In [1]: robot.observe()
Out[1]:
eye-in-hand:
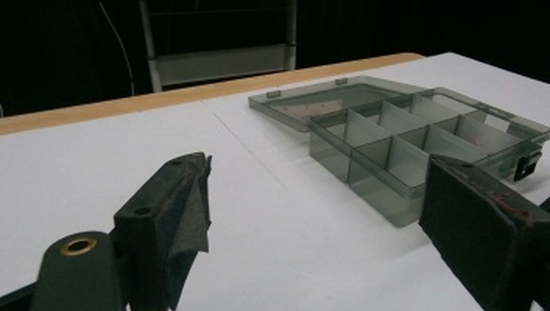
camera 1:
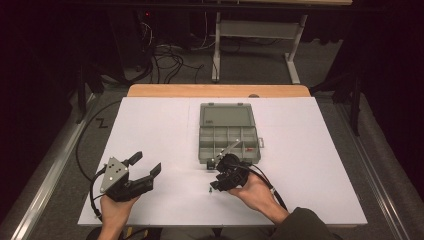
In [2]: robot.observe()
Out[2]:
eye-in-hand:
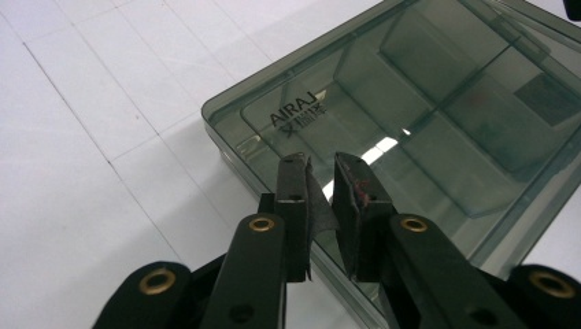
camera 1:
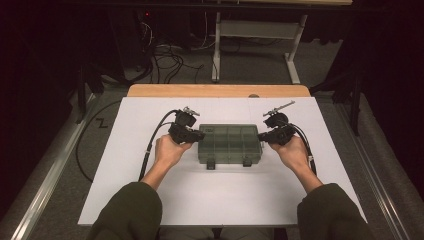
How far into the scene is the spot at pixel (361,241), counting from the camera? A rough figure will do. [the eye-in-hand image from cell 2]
8 centimeters

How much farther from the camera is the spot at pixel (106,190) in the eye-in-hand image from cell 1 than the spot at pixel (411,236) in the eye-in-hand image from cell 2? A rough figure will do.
31 centimeters

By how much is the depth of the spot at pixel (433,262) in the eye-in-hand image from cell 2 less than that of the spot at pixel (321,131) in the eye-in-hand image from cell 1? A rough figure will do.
35 centimeters

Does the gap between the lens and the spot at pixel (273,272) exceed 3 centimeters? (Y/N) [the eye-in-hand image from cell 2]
Y

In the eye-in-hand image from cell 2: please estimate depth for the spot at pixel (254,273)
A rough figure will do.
6 centimeters

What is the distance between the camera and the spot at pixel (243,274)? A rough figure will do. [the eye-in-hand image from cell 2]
6 centimeters

